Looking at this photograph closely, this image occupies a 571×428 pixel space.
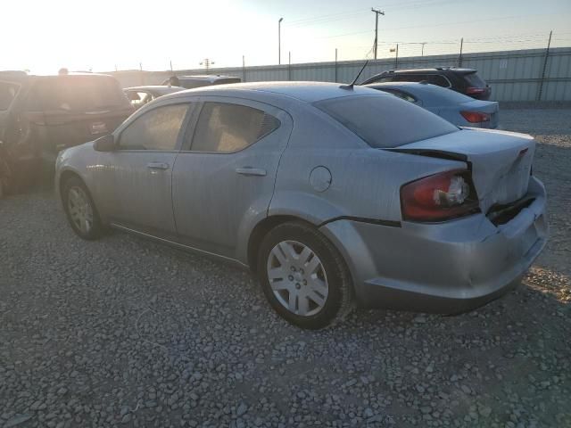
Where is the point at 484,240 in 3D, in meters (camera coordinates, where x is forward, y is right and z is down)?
(2.33, 1.05, 0.14)

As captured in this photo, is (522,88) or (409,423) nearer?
(409,423)

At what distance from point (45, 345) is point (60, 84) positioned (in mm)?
4698

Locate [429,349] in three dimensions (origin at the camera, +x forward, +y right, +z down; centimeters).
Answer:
(272, 88, 83)

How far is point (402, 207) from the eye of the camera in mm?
2355

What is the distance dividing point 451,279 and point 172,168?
7.26ft

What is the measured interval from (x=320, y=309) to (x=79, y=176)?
3005mm

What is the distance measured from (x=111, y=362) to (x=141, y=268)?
1403mm

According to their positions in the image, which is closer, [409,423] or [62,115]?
[409,423]

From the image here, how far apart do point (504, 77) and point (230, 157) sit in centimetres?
2271

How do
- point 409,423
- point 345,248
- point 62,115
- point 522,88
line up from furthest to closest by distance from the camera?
point 522,88
point 62,115
point 345,248
point 409,423

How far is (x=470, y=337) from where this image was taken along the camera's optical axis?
9.22 feet

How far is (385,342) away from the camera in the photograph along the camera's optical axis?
281 centimetres

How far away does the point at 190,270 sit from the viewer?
12.9 ft

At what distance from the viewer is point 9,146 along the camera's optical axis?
6.15m

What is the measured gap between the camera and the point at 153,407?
7.64ft

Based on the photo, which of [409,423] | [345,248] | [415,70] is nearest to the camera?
[409,423]

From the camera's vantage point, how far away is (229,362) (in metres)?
2.67

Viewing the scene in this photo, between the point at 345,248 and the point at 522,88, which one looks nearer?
the point at 345,248

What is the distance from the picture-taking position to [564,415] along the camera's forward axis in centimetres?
215

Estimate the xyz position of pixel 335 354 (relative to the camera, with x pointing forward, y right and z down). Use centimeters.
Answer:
(271, 30, 86)

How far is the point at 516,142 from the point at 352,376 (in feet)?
5.73

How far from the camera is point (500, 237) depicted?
2406mm
